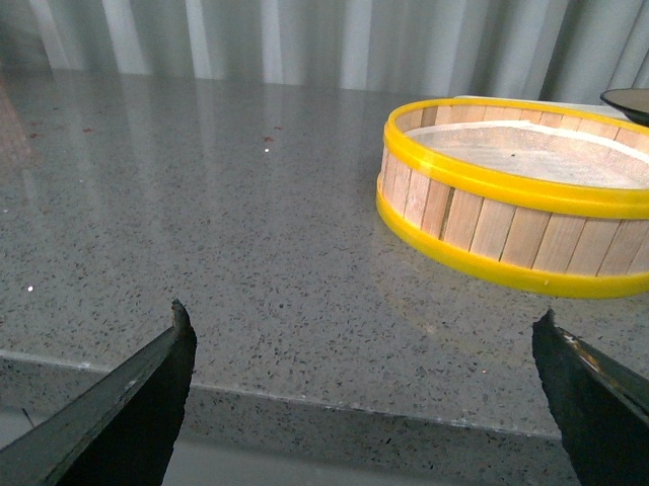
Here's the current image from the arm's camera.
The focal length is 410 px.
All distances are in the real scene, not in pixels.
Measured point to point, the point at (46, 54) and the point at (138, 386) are 1002 mm apart.
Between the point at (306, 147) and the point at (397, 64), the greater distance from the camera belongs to the point at (397, 64).
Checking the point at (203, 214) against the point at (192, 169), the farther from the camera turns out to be the point at (192, 169).
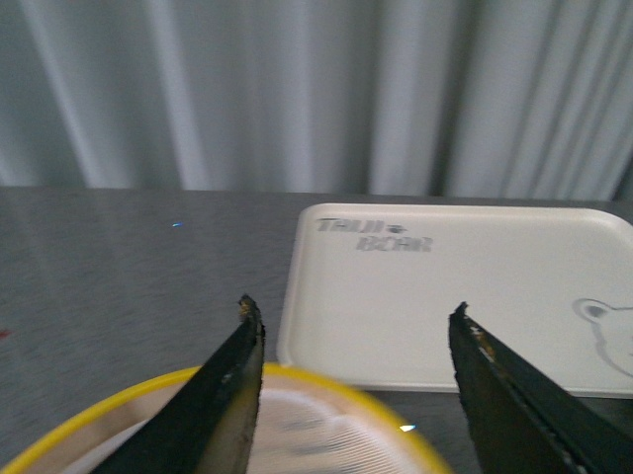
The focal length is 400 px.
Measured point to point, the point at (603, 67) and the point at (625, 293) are 252 mm apart.
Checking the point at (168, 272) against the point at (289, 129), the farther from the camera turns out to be the point at (289, 129).
